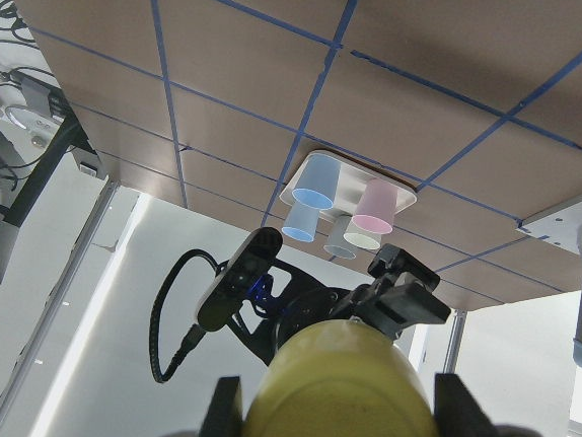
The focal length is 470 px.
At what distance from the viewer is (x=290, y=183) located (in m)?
1.003

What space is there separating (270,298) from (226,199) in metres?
0.938

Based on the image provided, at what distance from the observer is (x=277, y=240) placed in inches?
13.55

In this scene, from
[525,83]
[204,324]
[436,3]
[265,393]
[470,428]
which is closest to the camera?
[470,428]

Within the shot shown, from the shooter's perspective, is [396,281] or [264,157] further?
[264,157]

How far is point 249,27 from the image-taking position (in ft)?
1.984

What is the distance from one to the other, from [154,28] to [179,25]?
0.050m

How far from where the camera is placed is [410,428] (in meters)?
0.120

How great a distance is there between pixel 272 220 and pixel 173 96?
1.799ft

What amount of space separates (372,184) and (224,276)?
0.563 meters

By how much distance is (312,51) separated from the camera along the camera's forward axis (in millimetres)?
606

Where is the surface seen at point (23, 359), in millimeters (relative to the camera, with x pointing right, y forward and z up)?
(-720, 1278, -380)

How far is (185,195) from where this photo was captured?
134.7cm

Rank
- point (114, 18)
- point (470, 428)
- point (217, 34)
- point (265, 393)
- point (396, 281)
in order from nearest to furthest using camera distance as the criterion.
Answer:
1. point (470, 428)
2. point (265, 393)
3. point (396, 281)
4. point (217, 34)
5. point (114, 18)

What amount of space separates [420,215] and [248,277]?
685 millimetres

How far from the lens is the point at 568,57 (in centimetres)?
48.1

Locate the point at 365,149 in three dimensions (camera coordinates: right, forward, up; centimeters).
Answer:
(12.6, 78.9, 11.6)

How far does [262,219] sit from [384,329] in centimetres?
109.2

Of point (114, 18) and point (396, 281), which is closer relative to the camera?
point (396, 281)

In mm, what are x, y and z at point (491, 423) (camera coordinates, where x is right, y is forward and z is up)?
(49, 111, -50)

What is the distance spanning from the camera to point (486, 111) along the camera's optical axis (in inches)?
23.63

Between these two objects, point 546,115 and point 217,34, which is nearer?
point 546,115

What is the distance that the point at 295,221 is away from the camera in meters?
1.061
